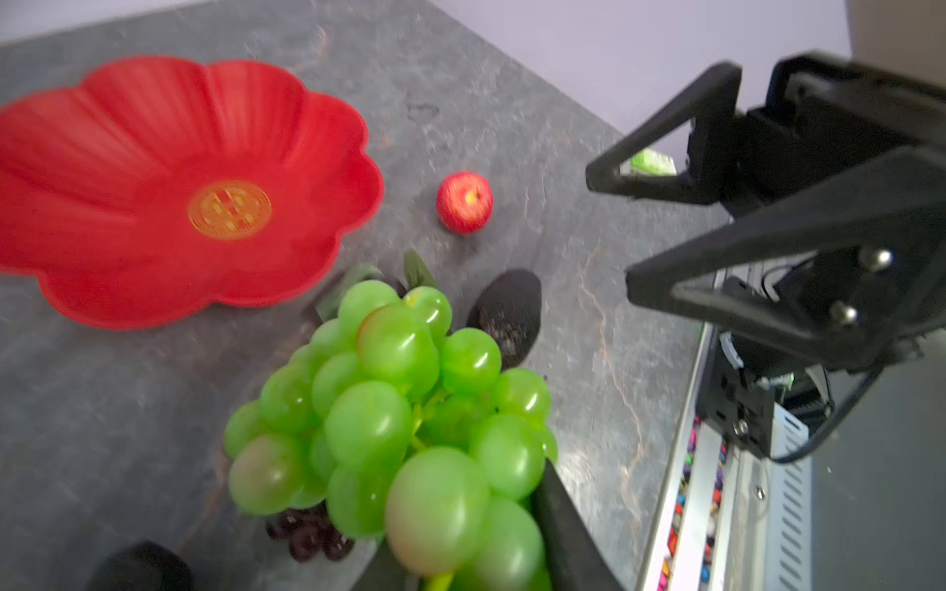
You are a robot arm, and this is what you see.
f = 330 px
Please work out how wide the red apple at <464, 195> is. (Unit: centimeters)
5.2

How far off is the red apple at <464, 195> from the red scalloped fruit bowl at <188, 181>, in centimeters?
24.2

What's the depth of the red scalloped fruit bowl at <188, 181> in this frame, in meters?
0.291

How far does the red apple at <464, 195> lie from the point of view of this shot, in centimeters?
30.4

